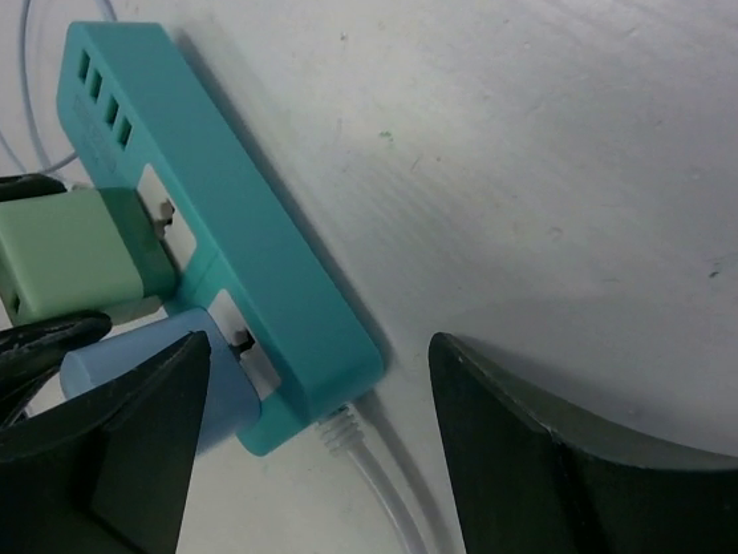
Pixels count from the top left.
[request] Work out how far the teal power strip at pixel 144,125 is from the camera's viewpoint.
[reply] 16.3 centimetres
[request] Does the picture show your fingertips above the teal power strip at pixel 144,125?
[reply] no
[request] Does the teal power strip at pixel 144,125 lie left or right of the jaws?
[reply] left
